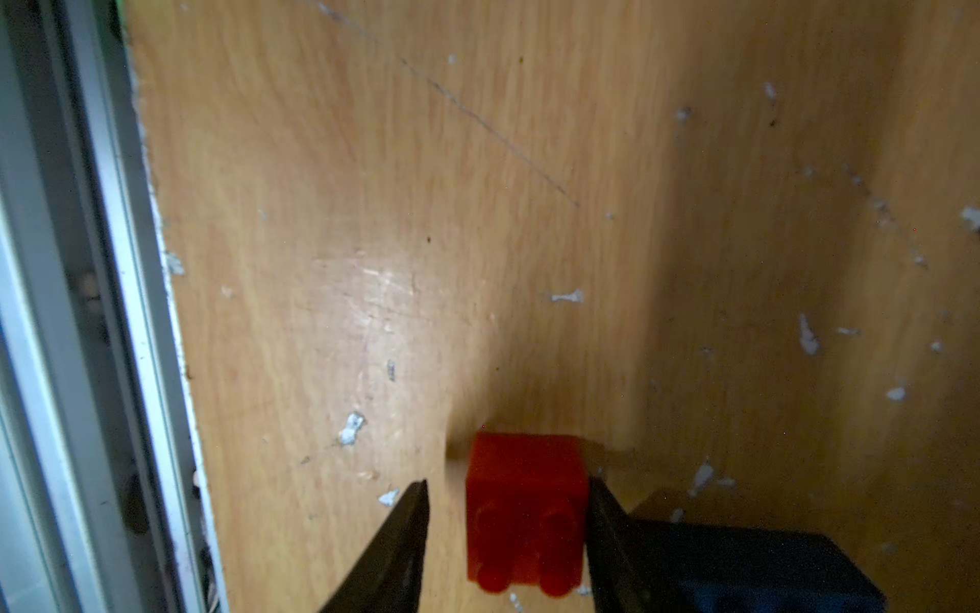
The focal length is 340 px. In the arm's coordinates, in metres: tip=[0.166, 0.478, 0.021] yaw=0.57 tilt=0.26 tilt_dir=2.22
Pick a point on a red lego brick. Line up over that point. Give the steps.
Red lego brick: at (525, 493)
Spot straight below the gripper: (498, 499)
Error right in the picture ≈ 0.007 m
Error up in the picture ≈ 0.006 m
Picture right, in the arm's axes = (cos(yaw), sin(yaw)) = (cos(0.57), sin(0.57)) = (0.842, 0.540)
Picture up, in the arm's axes = (-sin(yaw), cos(yaw)) = (-0.540, 0.842)
Move = error right × picture right + error up × picture up = 0.007 × (0.842, 0.540) + 0.006 × (-0.540, 0.842) = (0.003, 0.009) m
New position = tip + move = (0.166, 0.478) + (0.003, 0.009) = (0.169, 0.487) m
Distance to move = √(0.003² + 0.009²) = 0.009 m
Lined up to begin with (within 0.02 m)? 0.009 < 0.02, so yes
